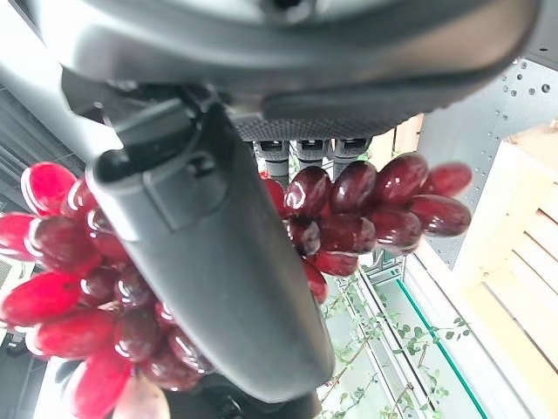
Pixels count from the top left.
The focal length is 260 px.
between point (536, 249) and point (232, 112) which is further from camera
point (536, 249)
What distance separates point (426, 229) from the camera? Give it in m. No need to be exact. Number only.
0.10
Is the distance from the camera to point (193, 300) smaller than the distance from the camera to point (69, 287)?
Yep.
is point (135, 355) further away than 0.046 m from cam
Yep.
Estimate the camera's range to point (532, 360). Give it in m. No need to be exact. Number only.
0.47
Next, the distance between point (193, 300) and point (532, 360). Give it in m. No need to be exact. Number only.
0.68
Calculate the distance from point (536, 249) to point (135, 355). Give it in m. No need to be exact. Number only.
0.64
